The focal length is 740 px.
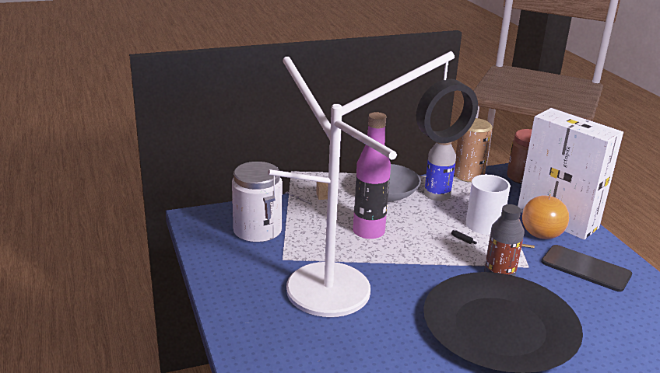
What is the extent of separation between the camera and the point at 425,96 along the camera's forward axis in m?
1.101

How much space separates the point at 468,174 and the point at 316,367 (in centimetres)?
64.4

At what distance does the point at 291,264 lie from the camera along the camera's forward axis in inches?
50.06

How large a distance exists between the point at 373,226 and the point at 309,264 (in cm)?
15.5

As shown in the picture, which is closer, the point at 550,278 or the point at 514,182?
the point at 550,278

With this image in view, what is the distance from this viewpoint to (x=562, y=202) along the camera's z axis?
1355mm

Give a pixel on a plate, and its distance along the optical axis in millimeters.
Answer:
(503, 322), 1151 millimeters

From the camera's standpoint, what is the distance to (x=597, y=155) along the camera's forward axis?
130.0 cm

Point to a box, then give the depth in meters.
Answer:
(571,167), 1.344 meters

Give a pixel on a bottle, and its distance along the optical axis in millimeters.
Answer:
(372, 184), 1294 millimeters

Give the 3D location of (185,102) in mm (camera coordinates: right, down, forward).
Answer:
(-331, -192, 1696)

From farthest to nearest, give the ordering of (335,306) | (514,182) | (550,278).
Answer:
1. (514,182)
2. (550,278)
3. (335,306)

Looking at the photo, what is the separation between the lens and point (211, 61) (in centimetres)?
167.0

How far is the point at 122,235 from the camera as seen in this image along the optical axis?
2.642 meters

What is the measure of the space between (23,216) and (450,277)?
2009mm

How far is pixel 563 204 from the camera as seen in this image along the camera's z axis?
1350 mm

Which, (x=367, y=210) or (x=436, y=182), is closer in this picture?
(x=367, y=210)

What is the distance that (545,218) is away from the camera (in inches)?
52.30

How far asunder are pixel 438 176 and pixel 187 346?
954 millimetres

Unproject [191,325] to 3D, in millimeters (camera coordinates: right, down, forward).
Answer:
(-376, 378, 2003)
